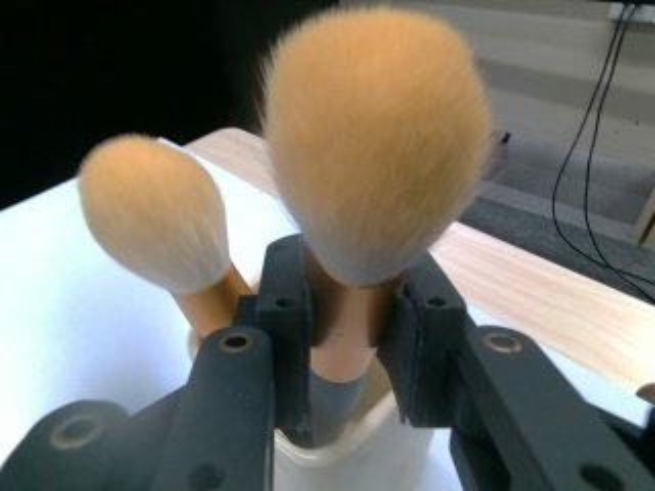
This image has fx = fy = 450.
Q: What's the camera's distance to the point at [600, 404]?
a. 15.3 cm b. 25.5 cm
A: b. 25.5 cm
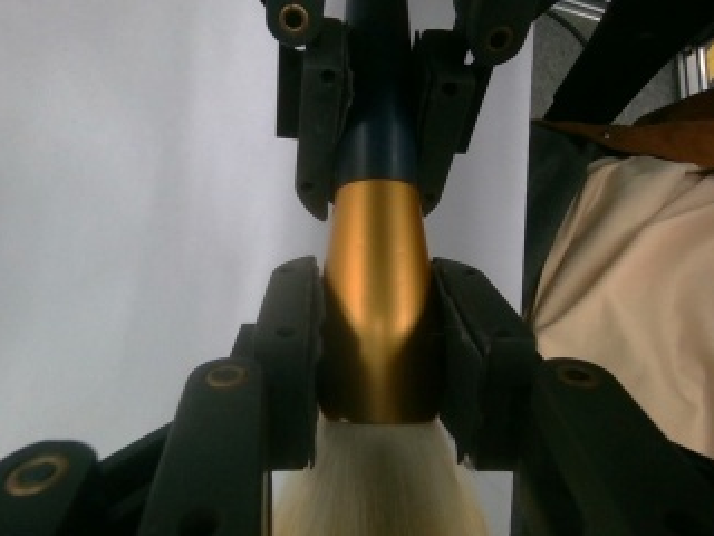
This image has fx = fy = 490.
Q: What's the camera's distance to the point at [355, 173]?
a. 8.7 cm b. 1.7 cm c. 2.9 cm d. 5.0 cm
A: a. 8.7 cm
